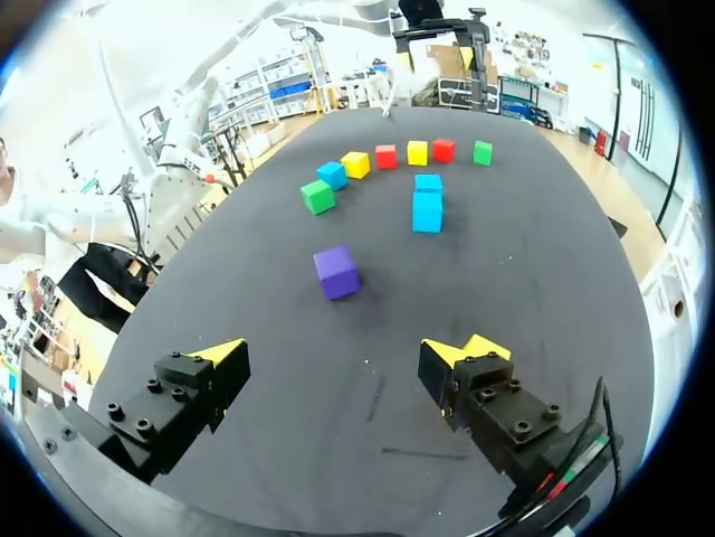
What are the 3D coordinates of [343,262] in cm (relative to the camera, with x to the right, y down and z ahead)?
(0.1, 0.1, 18.8)

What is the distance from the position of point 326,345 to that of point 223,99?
429.5cm

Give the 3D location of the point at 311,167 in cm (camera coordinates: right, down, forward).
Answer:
(-5.6, -16.8, 39.8)

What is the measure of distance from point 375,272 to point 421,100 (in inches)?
157.88

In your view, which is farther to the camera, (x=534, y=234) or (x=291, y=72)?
(x=291, y=72)

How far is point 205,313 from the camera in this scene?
0.217 m

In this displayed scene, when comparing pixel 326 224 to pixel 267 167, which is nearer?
pixel 326 224

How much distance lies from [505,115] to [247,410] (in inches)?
169.40

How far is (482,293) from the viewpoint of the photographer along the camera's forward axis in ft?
0.577

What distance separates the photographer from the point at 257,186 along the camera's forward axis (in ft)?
1.284

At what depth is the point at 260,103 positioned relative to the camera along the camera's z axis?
368.3cm

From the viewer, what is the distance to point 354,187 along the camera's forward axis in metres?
0.321

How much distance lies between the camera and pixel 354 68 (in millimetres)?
3023

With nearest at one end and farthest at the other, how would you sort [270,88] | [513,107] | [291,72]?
[513,107] < [291,72] < [270,88]

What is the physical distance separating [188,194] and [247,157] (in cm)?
258.1

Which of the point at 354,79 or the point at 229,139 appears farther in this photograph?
the point at 354,79

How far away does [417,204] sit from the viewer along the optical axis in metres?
0.226

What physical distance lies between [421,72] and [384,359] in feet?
13.533

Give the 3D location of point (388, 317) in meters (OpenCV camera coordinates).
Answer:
(0.037, 0.045, 0.182)

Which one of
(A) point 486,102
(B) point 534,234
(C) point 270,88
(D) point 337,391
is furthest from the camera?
(C) point 270,88

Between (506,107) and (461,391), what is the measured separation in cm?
426.1

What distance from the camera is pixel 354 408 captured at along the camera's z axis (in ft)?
0.452

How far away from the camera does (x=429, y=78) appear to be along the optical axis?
2711mm
